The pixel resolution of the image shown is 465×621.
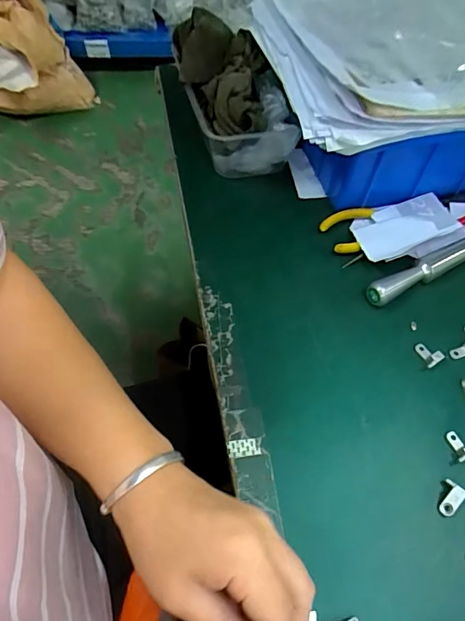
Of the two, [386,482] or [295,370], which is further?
[295,370]

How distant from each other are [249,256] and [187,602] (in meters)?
0.296

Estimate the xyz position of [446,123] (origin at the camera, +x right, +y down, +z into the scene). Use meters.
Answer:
(0.177, -0.151, 0.386)

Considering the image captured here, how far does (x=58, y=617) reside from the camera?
0.225 metres

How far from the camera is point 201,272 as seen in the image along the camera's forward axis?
41.4cm

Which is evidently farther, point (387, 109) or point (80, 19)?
point (80, 19)

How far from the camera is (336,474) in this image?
1.036 ft

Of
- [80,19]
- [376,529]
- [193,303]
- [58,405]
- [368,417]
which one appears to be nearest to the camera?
[58,405]

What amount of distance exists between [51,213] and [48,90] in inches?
24.85

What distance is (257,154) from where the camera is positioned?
0.461 metres

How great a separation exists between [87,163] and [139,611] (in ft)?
5.493

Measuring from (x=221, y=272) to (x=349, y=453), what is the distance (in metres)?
0.196

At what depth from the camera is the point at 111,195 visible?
62.72 inches

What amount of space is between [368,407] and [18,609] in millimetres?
266

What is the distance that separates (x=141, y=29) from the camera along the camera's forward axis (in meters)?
1.992

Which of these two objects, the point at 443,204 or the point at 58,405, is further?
the point at 443,204

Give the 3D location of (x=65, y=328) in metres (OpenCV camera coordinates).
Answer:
(-0.109, 0.014, 0.293)

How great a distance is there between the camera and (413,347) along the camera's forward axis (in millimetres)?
375

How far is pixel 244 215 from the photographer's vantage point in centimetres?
45.8

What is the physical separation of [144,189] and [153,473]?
1.464 meters

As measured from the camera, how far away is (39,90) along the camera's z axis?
184.8cm

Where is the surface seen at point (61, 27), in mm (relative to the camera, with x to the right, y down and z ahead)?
(-738, -1201, 2138)

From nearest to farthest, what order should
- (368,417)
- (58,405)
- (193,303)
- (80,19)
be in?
(58,405), (368,417), (193,303), (80,19)
